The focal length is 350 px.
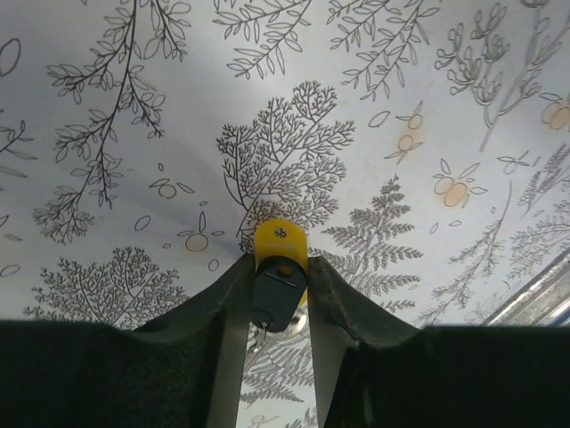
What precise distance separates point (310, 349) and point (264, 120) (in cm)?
13.4

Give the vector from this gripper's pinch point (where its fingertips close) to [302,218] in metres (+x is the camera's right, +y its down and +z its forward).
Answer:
(0.010, -0.019, 0.000)

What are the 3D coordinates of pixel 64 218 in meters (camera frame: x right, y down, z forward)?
(-0.080, 0.000, 0.123)

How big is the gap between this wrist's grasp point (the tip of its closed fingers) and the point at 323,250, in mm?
25

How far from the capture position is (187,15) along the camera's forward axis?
0.333 feet

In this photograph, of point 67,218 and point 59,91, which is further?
point 67,218

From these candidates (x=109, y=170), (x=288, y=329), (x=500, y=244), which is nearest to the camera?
(x=109, y=170)

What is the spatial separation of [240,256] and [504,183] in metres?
0.134

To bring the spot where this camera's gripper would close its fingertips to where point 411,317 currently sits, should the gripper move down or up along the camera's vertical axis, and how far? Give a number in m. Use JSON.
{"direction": "down", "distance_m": 0.041}

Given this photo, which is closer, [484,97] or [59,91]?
[59,91]

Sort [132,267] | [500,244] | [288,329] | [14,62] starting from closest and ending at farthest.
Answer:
[14,62] → [132,267] → [288,329] → [500,244]

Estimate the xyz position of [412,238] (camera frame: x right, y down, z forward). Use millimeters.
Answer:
(63, 10, 173)

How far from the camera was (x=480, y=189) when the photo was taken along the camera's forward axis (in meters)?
0.168

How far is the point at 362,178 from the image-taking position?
5.79 inches

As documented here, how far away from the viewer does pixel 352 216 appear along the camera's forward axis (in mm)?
156

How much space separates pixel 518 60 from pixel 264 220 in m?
0.122

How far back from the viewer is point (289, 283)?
138 mm

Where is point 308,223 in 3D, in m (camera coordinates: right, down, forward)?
(0.009, 0.002, 0.152)

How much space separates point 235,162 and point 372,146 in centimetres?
5.6

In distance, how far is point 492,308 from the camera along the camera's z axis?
22.6 centimetres

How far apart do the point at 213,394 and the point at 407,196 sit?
11.9cm

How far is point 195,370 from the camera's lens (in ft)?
0.205

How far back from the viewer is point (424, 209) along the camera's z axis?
0.166 m

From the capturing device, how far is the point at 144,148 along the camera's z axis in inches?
4.64

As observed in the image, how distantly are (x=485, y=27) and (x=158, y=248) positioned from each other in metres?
0.151

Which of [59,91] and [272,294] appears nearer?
[59,91]

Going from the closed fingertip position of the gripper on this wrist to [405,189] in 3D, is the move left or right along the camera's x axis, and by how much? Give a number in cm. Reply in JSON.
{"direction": "right", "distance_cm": 5.7}
